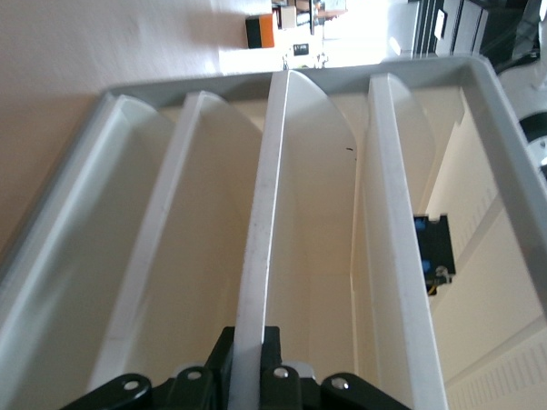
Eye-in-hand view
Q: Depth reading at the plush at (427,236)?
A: No plush in view, so I can't say.
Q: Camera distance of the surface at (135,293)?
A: about 17.3cm
